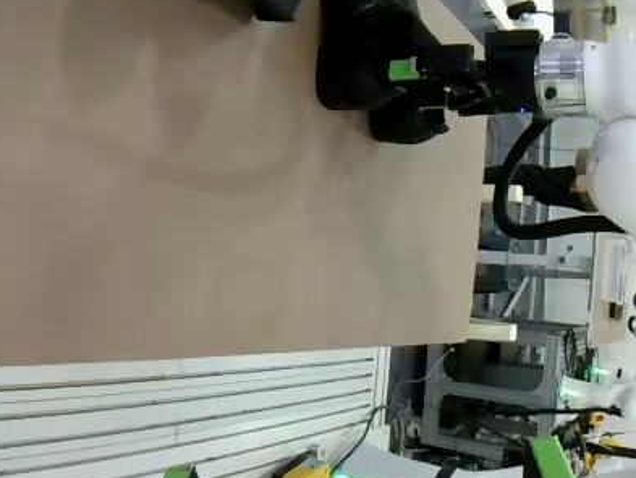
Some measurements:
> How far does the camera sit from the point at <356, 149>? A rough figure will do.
Roughly 31 in.
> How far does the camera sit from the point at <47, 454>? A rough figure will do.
Roughly 22 in.
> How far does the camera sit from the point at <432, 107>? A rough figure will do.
Roughly 29 in.
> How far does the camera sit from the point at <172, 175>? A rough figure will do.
Roughly 21 in.
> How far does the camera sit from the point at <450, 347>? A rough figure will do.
Roughly 114 in.
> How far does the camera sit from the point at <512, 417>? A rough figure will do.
Roughly 104 in.
